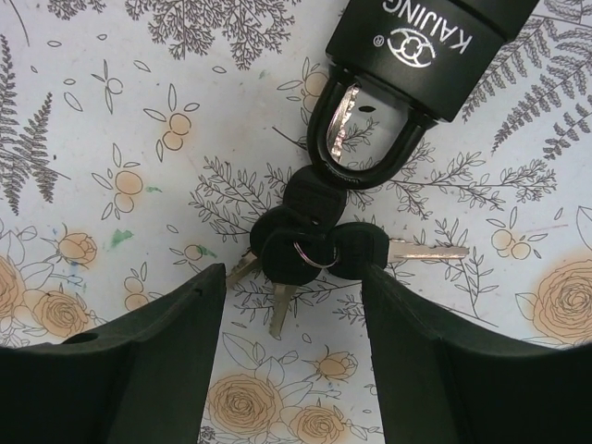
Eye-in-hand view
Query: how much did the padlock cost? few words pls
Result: Can't tell from the photo.
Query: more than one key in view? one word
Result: Yes
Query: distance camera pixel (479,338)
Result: It's 7.5 centimeters away.
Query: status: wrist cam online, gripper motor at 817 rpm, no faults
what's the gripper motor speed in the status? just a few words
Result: 817 rpm
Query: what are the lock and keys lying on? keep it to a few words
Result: A white floral-patterned surface.
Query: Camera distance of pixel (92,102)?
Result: Maybe 15.6 centimeters.
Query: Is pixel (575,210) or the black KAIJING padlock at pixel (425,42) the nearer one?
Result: The black KAIJING padlock at pixel (425,42) is nearer the lens.
